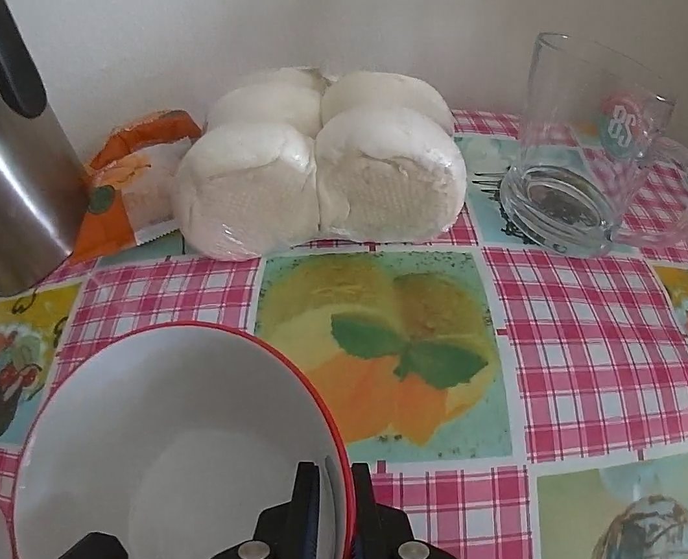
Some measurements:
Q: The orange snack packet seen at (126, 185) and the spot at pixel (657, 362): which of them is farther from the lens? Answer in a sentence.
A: Of the orange snack packet seen at (126, 185) and the spot at pixel (657, 362), the camera is farther from the orange snack packet seen at (126, 185).
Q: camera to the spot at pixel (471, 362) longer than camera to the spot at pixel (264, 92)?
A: no
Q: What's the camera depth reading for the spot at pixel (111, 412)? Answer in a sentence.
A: Along the camera's viewing axis, the spot at pixel (111, 412) is 4.8 in out.
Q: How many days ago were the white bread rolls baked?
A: The photo can't show that.
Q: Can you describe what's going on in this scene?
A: A table with a colourful pink-checked and fruit-patterned cover stands against a pale wall. On it are a pack of white bread rolls, an orange packet, a clear glass mug, a metallic container with a black handle and a white bowl with a red rim. Dark gripper fingers reach in from the bottom, at the edge of the bowl.
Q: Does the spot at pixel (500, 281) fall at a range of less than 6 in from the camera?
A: no
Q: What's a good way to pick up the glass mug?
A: Hold it gently by its handle, keeping it upright.
